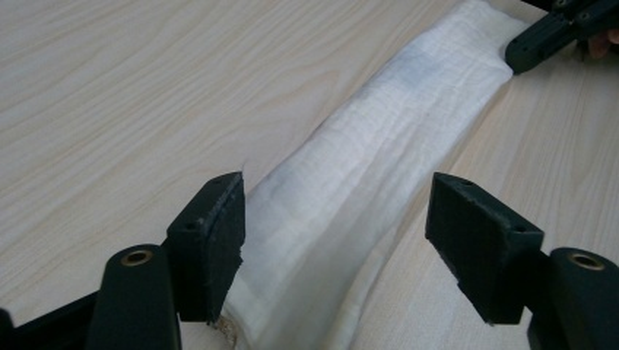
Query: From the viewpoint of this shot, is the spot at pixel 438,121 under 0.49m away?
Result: Yes
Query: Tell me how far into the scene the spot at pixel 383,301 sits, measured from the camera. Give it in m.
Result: 0.149m
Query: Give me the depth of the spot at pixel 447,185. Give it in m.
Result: 0.090m
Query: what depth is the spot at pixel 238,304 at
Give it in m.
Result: 0.140m
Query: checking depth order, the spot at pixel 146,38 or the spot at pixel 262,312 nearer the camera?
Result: The spot at pixel 262,312
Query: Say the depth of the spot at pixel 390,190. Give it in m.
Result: 0.181m
